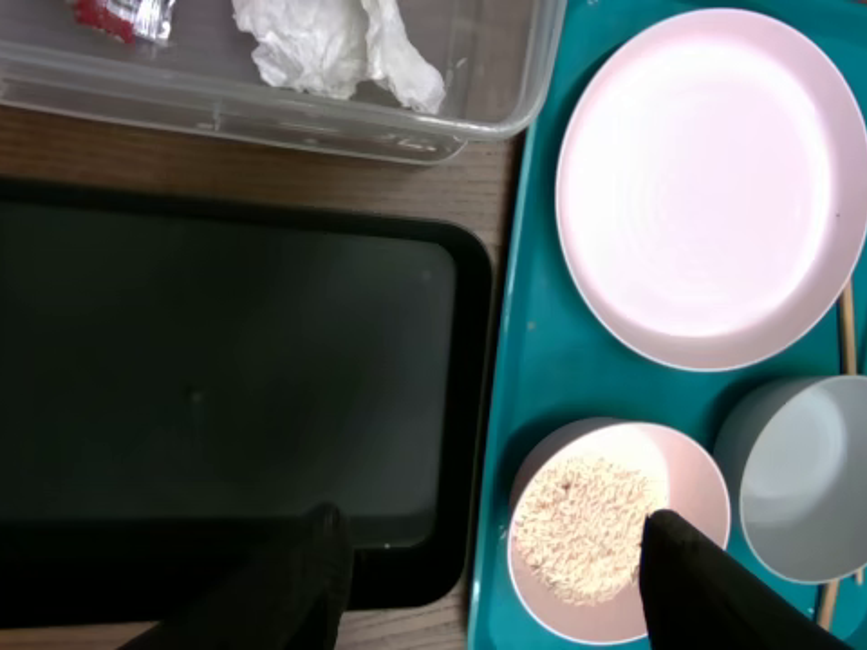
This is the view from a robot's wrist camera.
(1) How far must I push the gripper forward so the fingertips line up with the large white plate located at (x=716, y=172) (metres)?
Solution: 0.257 m.
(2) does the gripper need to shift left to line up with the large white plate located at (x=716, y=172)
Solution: No.
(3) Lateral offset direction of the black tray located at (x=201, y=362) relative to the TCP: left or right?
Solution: Going by the photo, left.
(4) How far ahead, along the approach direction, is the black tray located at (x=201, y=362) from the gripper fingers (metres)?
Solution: About 0.174 m along the axis.
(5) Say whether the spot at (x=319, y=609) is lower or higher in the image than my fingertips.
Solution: The spot at (x=319, y=609) is lower in the image.
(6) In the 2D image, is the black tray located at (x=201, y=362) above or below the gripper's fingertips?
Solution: The black tray located at (x=201, y=362) appears above the gripper's fingertips in the 2D image.
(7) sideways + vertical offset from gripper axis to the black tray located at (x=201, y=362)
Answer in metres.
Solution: It's 0.143 m to the left and 0.067 m down in the gripper's frame.
